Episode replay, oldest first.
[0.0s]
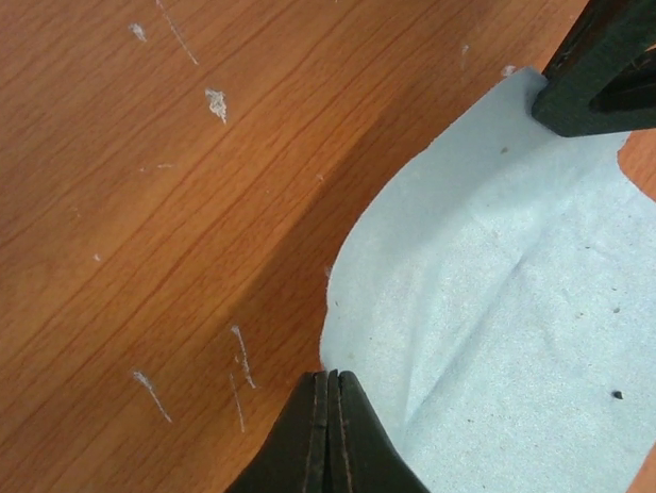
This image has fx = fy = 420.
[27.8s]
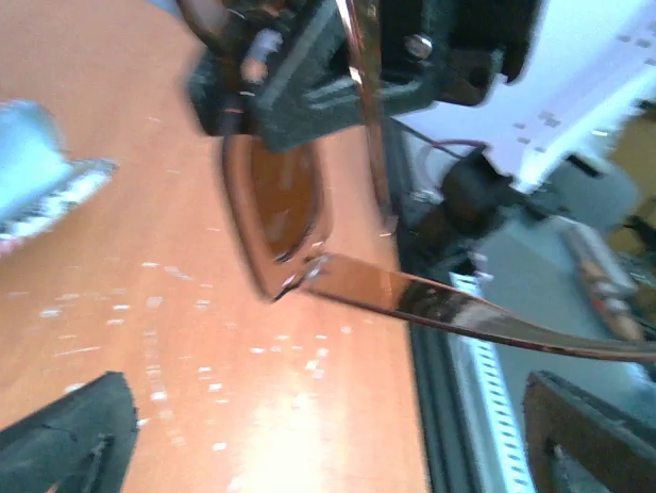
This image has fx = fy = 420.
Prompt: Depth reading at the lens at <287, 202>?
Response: From the viewpoint of this photo, the lens at <287, 202> is 126 mm away.

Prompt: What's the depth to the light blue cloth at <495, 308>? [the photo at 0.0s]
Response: By my estimate, the light blue cloth at <495, 308> is 143 mm from the camera.

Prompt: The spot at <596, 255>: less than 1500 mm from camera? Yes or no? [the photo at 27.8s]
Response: Yes

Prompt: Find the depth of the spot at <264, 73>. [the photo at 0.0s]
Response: The distance between the lens and the spot at <264, 73> is 147 mm.

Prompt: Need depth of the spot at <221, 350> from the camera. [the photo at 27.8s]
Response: From the lens, the spot at <221, 350> is about 326 mm away.

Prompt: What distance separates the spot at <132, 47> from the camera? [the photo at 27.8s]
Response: Along the camera's viewing axis, the spot at <132, 47> is 495 mm out.

